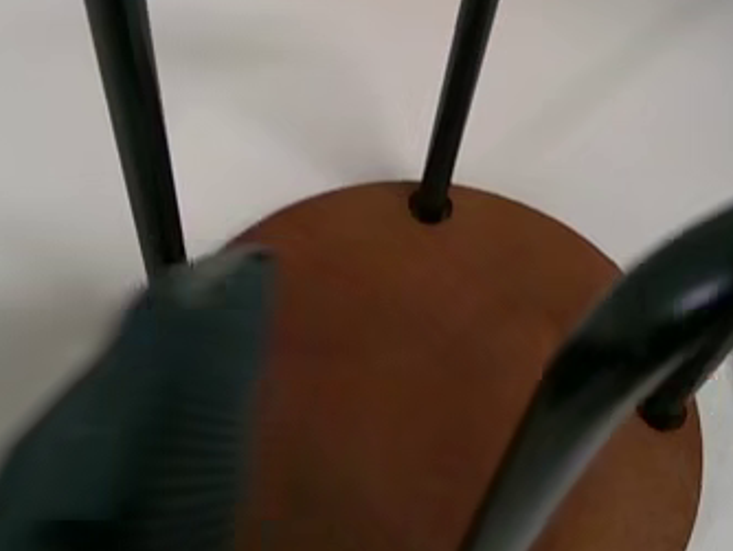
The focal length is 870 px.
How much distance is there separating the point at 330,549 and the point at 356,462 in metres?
0.017

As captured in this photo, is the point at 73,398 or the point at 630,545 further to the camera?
the point at 630,545

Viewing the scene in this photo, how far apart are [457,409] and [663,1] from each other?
15.5 cm

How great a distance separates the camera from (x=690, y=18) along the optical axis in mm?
250

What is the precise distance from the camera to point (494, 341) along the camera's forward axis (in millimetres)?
180

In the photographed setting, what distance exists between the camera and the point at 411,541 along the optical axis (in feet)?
0.522

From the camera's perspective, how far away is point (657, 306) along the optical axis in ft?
0.197

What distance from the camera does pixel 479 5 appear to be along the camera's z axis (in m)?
0.146

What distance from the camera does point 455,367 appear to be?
6.96 inches

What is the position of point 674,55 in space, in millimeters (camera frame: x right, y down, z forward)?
(89, -63, 241)

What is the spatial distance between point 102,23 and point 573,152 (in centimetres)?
15.2

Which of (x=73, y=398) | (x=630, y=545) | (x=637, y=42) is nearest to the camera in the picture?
(x=73, y=398)

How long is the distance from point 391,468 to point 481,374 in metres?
0.027

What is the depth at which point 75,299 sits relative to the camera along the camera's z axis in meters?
0.186

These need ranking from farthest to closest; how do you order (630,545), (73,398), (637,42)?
1. (637,42)
2. (630,545)
3. (73,398)

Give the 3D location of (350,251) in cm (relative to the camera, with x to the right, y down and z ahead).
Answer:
(-0.3, -0.5, 19.0)

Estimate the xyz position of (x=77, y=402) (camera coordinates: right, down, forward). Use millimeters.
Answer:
(-25, 11, 77)

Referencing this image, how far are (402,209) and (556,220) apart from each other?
0.117 ft

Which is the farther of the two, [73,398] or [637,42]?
[637,42]

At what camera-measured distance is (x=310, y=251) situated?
19.0cm

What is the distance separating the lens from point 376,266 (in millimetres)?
189

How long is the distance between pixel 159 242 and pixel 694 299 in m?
0.082
